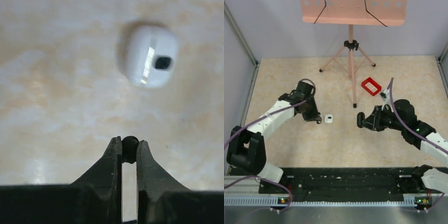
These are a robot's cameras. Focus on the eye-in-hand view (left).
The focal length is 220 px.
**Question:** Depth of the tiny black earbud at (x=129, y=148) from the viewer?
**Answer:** The camera is 0.145 metres from the tiny black earbud at (x=129, y=148).

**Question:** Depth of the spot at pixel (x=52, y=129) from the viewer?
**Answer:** The camera is 0.221 metres from the spot at pixel (x=52, y=129).

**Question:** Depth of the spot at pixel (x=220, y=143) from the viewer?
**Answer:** The camera is 0.307 metres from the spot at pixel (x=220, y=143).

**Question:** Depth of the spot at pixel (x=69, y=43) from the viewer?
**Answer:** The camera is 0.187 metres from the spot at pixel (x=69, y=43).

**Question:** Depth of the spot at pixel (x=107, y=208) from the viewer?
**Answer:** The camera is 0.060 metres from the spot at pixel (x=107, y=208).

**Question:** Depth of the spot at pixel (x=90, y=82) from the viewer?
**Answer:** The camera is 0.208 metres from the spot at pixel (x=90, y=82).

